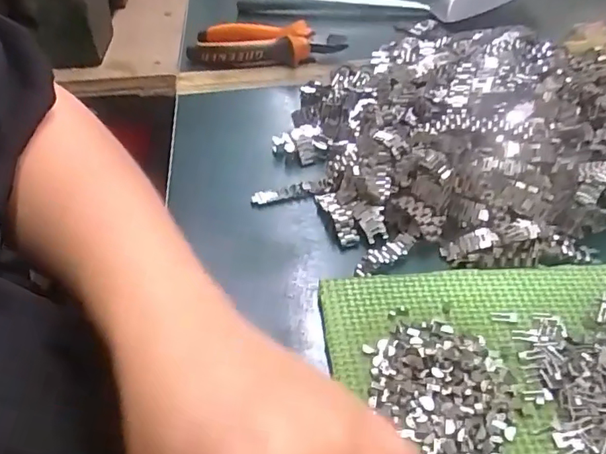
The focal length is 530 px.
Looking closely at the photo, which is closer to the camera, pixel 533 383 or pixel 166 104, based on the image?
pixel 533 383

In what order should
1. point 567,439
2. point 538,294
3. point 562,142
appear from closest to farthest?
point 567,439 < point 538,294 < point 562,142

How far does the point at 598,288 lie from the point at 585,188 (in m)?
0.08

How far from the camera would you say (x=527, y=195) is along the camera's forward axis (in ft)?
1.14

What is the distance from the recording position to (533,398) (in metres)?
0.26

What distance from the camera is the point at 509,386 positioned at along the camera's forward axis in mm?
263

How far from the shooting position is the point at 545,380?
10.43 inches

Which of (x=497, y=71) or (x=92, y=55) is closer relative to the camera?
(x=497, y=71)

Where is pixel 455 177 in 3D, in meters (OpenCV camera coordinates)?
(0.094, -0.030, 0.348)

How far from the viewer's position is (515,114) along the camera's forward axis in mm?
384

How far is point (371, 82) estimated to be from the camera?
1.466 feet

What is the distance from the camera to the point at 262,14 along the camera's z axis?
63.3cm

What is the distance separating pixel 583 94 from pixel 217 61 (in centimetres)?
31.6

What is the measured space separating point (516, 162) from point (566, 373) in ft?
0.49

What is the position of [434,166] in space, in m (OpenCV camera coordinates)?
(0.082, -0.038, 0.351)

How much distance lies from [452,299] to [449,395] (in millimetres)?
65

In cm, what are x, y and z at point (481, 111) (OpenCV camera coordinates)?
(12.0, -7.7, 38.3)

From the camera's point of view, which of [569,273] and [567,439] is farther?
[569,273]

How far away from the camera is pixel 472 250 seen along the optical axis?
0.34 meters

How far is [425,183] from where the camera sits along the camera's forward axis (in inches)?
13.87

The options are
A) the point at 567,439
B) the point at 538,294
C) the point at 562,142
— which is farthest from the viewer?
the point at 562,142

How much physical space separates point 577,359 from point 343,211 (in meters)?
0.16

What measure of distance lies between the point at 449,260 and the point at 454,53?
0.20 metres
